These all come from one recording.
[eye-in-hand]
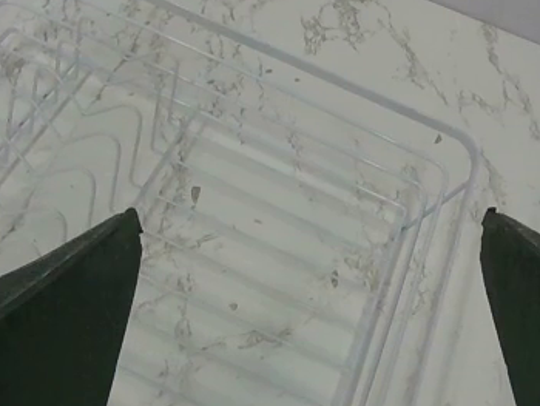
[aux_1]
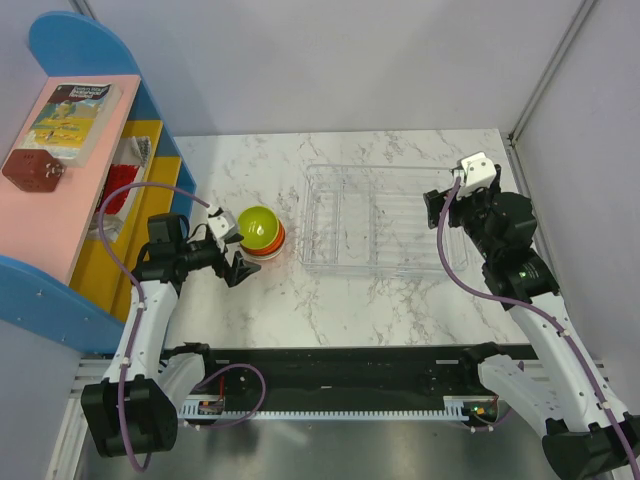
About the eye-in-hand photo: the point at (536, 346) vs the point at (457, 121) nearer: the point at (536, 346)
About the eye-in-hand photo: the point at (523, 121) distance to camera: 22.6 inches
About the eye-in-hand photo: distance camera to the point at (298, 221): 19.3 inches
